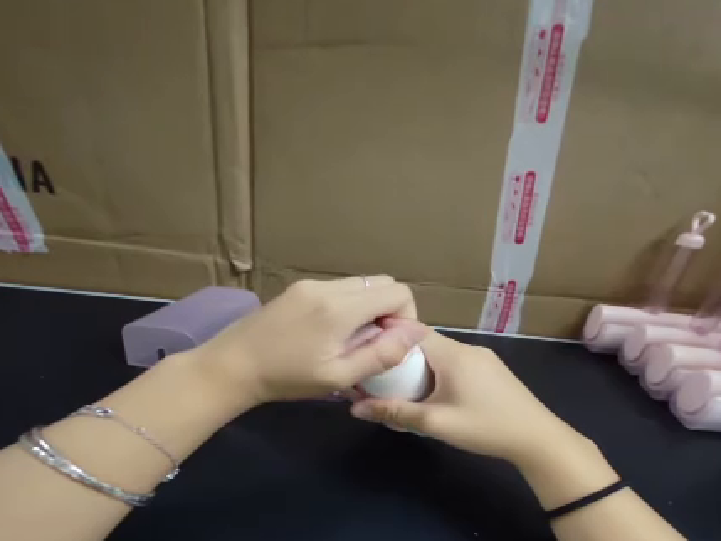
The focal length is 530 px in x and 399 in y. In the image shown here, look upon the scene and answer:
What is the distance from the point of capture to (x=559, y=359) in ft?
1.611

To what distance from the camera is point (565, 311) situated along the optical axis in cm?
53.7

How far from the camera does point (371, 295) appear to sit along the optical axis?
25.5 cm

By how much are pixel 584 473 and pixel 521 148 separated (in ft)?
1.235

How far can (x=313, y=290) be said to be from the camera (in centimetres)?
25.6

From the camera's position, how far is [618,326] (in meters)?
0.489

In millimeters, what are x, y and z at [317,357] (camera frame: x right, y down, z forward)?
(-19, 51, 238)

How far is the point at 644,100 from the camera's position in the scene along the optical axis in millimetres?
465

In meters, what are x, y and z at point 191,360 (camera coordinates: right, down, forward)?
(-0.075, 0.055, 0.252)

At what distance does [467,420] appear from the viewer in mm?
236

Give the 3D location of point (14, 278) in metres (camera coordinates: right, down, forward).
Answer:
(-0.302, 0.019, 0.550)

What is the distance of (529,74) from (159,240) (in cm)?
35.8

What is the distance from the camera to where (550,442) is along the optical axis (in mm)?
225

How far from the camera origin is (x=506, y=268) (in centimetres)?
52.3
